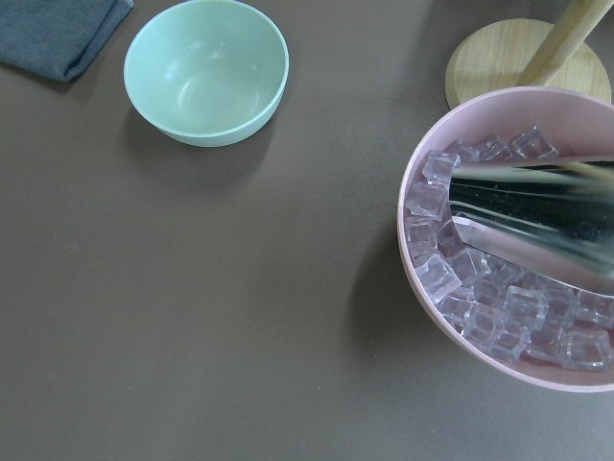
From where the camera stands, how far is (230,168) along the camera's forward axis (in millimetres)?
394

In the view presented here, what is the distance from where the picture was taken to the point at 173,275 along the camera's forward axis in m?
0.366

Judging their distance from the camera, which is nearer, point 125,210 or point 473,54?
point 125,210

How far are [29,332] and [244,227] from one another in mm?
190

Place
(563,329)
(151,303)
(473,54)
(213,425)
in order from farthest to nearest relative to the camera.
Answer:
(473,54) > (151,303) > (213,425) > (563,329)

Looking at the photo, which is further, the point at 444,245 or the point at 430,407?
the point at 430,407

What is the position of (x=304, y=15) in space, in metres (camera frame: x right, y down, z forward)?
(-0.004, -0.213, 0.443)

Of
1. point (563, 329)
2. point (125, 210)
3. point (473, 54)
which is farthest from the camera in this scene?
point (473, 54)

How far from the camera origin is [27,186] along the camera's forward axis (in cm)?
39.0

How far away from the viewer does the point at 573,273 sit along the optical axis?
292 millimetres

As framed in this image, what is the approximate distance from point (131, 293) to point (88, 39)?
0.252 m

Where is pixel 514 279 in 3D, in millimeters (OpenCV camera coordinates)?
(143, 35, 306)

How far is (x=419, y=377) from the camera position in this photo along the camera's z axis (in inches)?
13.42

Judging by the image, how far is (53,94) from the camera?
0.418m

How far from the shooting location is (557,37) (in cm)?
34.1

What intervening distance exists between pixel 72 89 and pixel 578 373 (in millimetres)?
473

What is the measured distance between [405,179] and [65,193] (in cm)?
29.3

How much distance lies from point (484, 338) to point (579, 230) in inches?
3.66

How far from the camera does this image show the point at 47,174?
39.4 cm

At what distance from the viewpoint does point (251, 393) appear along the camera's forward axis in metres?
0.339

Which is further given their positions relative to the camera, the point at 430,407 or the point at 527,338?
the point at 430,407

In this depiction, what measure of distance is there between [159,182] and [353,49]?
0.732ft

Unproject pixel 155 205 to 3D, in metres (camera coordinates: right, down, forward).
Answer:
(-0.132, -0.021, 0.384)
